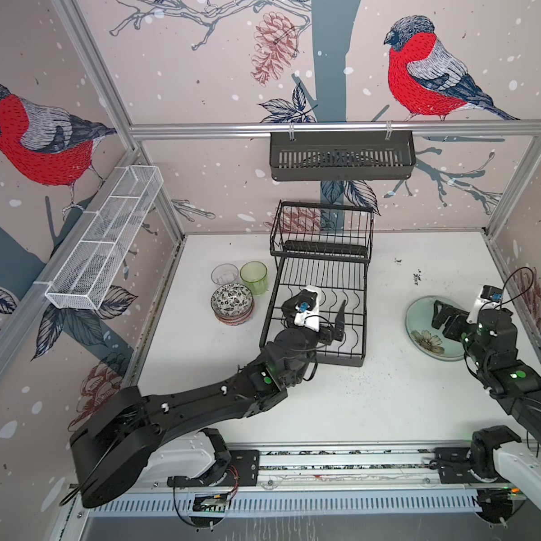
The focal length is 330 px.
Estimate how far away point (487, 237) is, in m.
1.26
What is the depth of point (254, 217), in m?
1.23
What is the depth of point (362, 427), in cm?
80.8
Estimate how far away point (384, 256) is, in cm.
116.5
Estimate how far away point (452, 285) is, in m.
1.08
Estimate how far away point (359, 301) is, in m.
1.01
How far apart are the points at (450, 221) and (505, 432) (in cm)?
76.6
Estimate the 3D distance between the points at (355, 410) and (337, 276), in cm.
41.2
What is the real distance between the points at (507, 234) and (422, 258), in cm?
34.0
